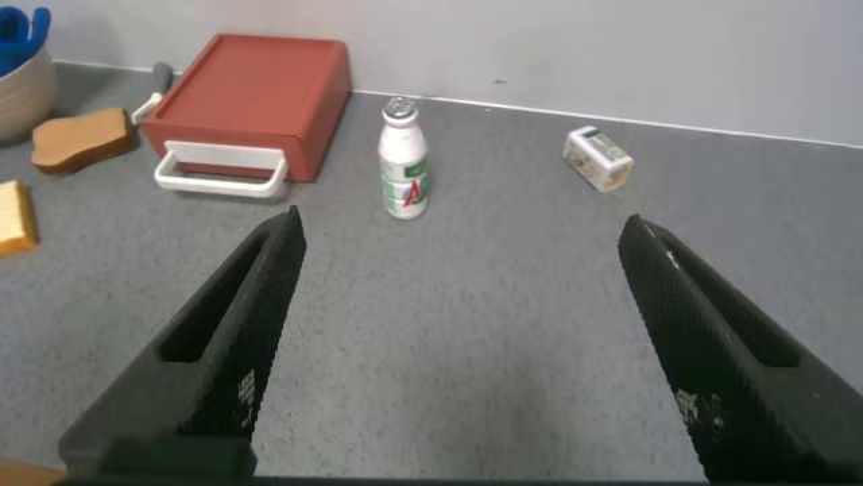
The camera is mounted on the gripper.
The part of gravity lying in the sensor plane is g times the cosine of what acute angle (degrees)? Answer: 52
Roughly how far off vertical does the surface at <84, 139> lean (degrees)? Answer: 87
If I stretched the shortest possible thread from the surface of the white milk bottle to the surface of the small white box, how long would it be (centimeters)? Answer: 20.0
